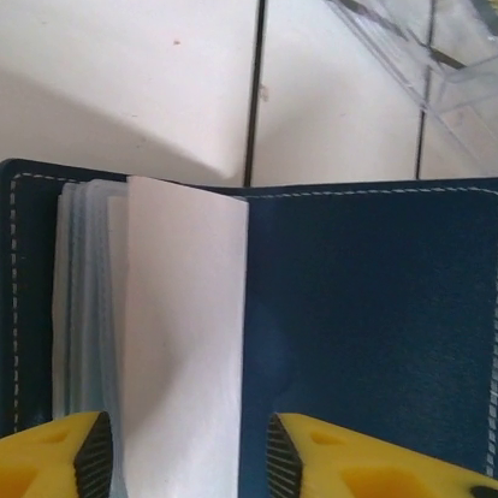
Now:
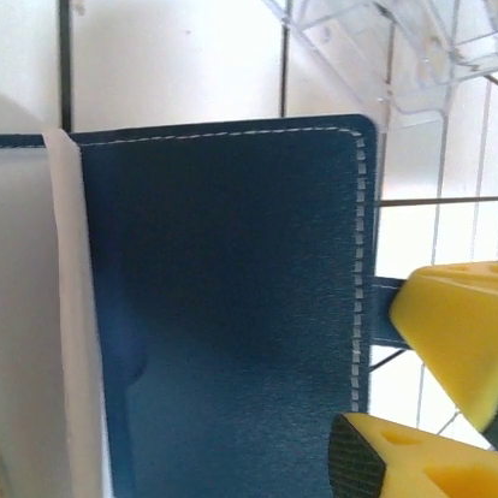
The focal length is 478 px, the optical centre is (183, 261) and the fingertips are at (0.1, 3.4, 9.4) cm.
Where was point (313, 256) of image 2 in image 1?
[452, 300]
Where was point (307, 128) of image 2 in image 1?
[451, 188]
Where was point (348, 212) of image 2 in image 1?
[489, 262]
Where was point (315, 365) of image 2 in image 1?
[452, 402]
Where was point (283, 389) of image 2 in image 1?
[418, 419]
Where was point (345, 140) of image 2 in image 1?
[488, 199]
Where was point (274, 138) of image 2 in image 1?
[420, 196]
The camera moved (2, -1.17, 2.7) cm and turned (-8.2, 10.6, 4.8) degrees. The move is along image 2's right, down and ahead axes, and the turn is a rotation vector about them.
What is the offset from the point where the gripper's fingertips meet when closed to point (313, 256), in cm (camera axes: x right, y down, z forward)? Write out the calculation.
Same point in image 1: (452, 300)
Lens distortion: small
With the camera's turn undone = (452, 300) rotated by (8.2, -10.6, -4.8) degrees = (345, 214)
Shift in y = 214 − 256 = -42 px
Pixels from centre = 214 − 261 = -47 px
Depth = (focal length × move down − pixels from centre × move ahead) / shift = (478 × (-1.17) − (-47) × 2.7) / (-42) = (-559.26 − (-126.9)) / (-42) = -432.36 / (-42) = 10.3 cm
Right of the camera = (x − centre x) × depth / focal length = (313 − 183) × 10.3 / 478 = 2.8 cm
Down from the camera = (y − centre y) × depth / focal length = (256 − 261) × 10.3 / 478 = -0.1 cm
From the fingertips = (right, down, depth) − fingertips = (2.8, -0.1, 10.3) − (0.1, 3.4, 9.4) = (2.7, -3.5, 0.9) cm
If I closed now, would that point be between the fingertips? no
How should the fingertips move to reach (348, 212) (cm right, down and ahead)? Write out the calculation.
Same point in image 1: (489, 262)
Lens distortion: too large to triangulate
Depth ≈ 9.6 cm
Right of the camera = (x − centre x) × depth / focal length = (348 − 183) × 9.6 / 478 = 3.3 cm
Down from the camera = (y − centre y) × depth / focal length = (212 − 261) × 9.6 / 478 = -1.0 cm
From the fingertips = (right, down, depth) − fingertips = (3.3, -1.0, 9.6) − (0.1, 3.4, 9.4) = (3.2, -4.4, 0.2) cm
If I closed now, would that point be between the fingertips? no
